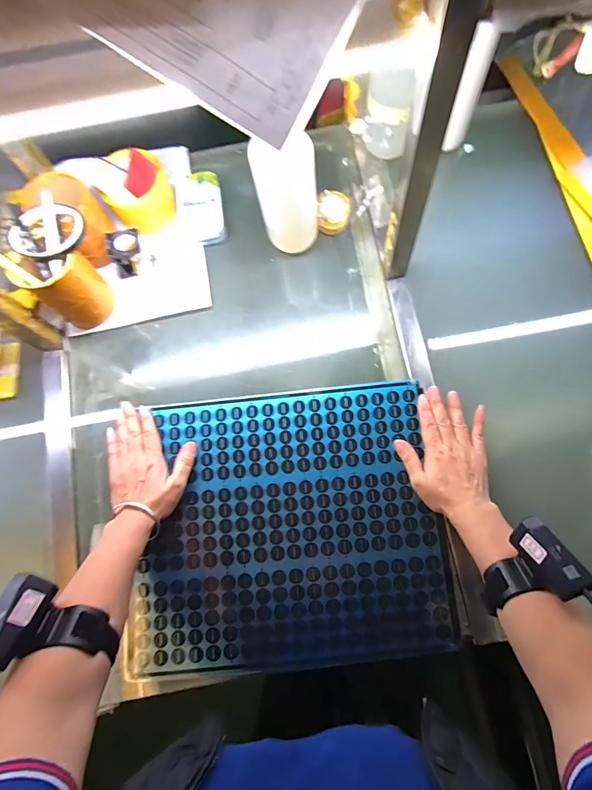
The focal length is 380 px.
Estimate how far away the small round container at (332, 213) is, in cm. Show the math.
Edge pixels: (334, 190), (334, 236)
Actual size ≈ 6.7 cm
Apparent size = 236 − 190 = 46 px
Distance = focal length × actual size ÷ apparent size = 380 × 6.7 ÷ 46 = 55.3 cm
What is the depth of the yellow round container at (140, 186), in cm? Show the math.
Edge pixels: (140, 149), (140, 234)
Actual size ≈ 12.3 cm
Apparent size = 234 − 149 = 85 px
Distance = focal length × actual size ÷ apparent size = 380 × 12.3 ÷ 85 = 55.0 cm
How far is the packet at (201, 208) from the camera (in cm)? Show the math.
Edge pixels: (196, 172), (206, 245)
Actual size ≈ 11.1 cm
Apparent size = √((206 − 196)² + (245 − 172)²) = 74 px
Distance = focal length × actual size ÷ apparent size = 380 × 11.1 ÷ 74 = 57.0 cm
